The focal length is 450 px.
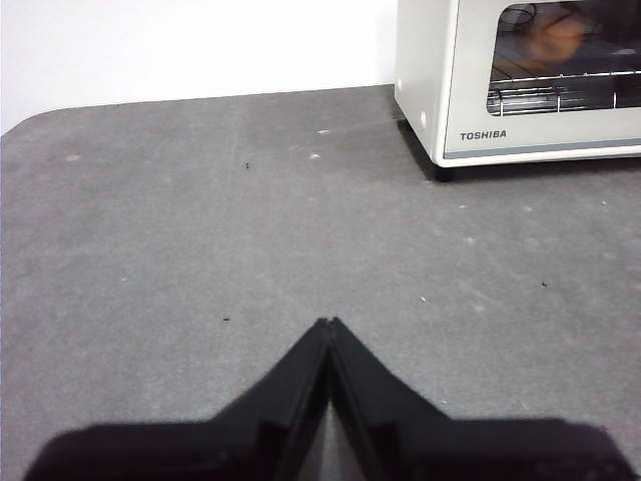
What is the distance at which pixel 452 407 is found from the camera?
0.237m

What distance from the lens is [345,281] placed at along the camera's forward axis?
1.072 feet

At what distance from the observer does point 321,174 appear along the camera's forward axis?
18.70 inches

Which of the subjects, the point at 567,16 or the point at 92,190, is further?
the point at 92,190

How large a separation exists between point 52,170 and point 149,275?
26.4 cm

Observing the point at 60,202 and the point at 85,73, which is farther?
the point at 85,73

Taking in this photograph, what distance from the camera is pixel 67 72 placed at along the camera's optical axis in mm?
684

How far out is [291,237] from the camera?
0.377 meters

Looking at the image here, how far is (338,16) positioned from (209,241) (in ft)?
1.537

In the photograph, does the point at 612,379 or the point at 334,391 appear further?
the point at 612,379

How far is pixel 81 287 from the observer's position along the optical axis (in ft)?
1.096

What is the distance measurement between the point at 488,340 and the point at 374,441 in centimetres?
22.8

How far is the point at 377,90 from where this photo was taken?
0.708 metres

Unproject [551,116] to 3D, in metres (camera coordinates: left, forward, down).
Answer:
(-0.193, 0.396, -0.108)

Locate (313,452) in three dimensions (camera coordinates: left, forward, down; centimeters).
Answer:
(0.3, 9.8, 4.5)

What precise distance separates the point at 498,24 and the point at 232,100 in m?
0.449

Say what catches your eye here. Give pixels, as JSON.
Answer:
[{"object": "oven", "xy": [521, 80]}, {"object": "potato", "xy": [554, 37]}]

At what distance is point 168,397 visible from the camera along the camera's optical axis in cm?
25.0
